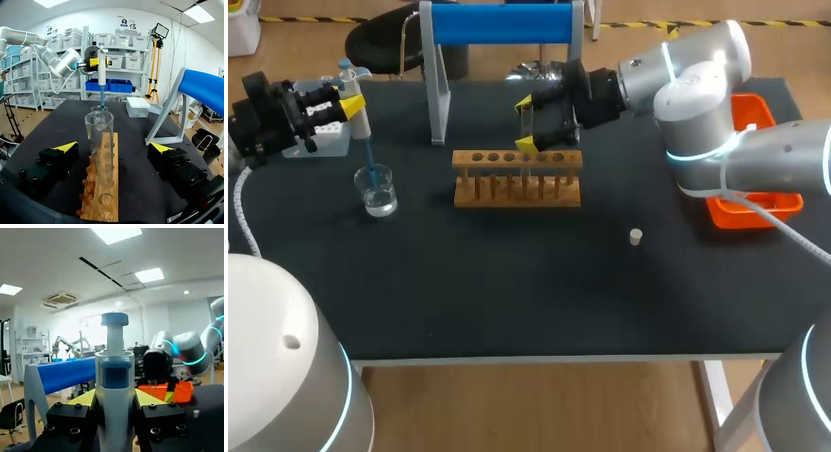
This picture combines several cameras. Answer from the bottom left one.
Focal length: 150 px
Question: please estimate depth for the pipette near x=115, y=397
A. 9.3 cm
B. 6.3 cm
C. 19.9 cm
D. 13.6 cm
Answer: A.

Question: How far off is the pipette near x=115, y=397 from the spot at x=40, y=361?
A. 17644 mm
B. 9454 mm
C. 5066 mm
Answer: C.

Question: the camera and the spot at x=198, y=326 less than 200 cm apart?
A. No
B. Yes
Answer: A.

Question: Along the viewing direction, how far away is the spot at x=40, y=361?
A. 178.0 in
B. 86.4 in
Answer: A.

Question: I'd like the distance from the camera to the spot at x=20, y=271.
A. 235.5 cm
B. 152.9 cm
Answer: A.

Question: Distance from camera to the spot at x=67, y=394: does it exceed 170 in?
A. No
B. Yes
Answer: A.

